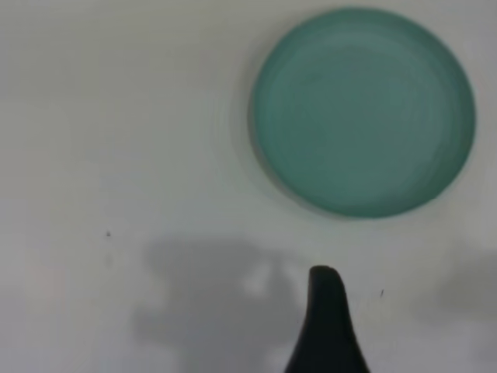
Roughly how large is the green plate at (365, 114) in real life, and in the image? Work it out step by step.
True span ≈ 20.0 cm
Opposite edges: (264, 64), (464, 163)
Apparent span = √((464 − 264)² + (163 − 64)²) = 223 px
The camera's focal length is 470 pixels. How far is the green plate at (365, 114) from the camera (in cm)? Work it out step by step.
Depth = focal length × true span ÷ apparent span = 470 × 20.0 ÷ 223 = 42.2 cm
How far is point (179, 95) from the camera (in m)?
0.447
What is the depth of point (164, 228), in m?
0.426
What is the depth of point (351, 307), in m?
0.423
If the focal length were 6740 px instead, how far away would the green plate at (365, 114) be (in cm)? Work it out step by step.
Depth = focal length × true span ÷ apparent span = 6740 × 20.0 ÷ 223 = 604.5 cm
